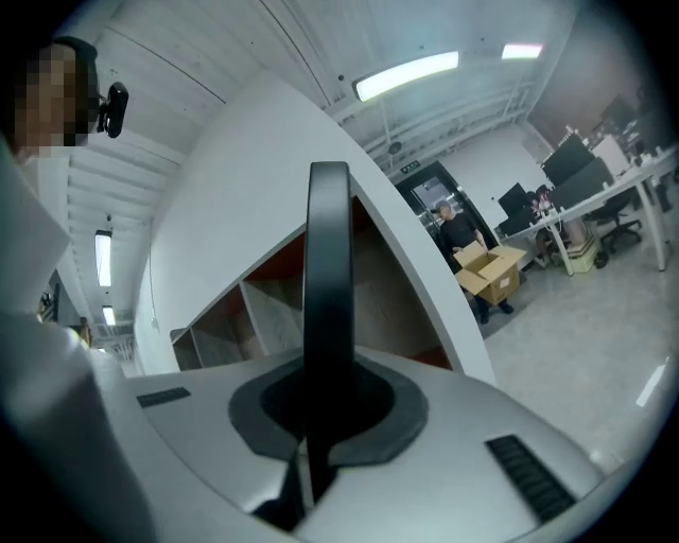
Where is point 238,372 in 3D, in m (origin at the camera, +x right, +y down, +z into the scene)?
(-0.051, 0.054, 0.065)

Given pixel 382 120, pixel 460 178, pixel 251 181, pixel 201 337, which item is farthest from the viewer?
pixel 460 178

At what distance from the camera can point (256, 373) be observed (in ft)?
0.22

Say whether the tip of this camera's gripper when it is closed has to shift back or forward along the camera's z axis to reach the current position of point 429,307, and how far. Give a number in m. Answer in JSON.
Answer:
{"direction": "forward", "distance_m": 0.050}

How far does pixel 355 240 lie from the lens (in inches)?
12.88

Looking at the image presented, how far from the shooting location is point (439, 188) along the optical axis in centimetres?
263.6

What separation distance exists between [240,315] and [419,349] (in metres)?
0.50

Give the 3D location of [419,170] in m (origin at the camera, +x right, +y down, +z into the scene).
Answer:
(1.660, -1.979, 2.766)

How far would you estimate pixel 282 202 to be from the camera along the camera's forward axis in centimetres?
42.0

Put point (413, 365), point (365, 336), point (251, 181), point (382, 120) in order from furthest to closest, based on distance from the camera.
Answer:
point (382, 120) > point (251, 181) > point (365, 336) > point (413, 365)

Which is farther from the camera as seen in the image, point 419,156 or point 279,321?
point 419,156

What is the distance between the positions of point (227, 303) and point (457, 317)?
49.5 centimetres

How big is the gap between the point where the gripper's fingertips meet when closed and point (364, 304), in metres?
0.22

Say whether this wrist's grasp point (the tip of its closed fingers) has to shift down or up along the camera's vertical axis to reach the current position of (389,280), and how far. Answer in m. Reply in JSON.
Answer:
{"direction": "up", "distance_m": 0.027}

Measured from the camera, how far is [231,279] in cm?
48.6

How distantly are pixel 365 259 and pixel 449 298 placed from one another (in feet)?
0.58

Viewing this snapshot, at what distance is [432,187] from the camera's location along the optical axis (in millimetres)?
2689

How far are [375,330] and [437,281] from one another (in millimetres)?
153

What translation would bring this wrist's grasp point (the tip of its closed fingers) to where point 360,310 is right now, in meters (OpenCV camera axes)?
(0.052, 0.035, 0.212)

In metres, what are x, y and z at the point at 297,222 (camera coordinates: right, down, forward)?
(-0.103, -0.115, 0.394)

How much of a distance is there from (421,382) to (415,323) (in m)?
0.24

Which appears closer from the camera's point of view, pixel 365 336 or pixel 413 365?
pixel 413 365

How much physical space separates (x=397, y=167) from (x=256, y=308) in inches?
128.45

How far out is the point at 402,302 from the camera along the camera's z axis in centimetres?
28.8

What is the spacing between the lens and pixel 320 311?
8.1cm

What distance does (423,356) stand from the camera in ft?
0.81

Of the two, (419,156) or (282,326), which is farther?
(419,156)
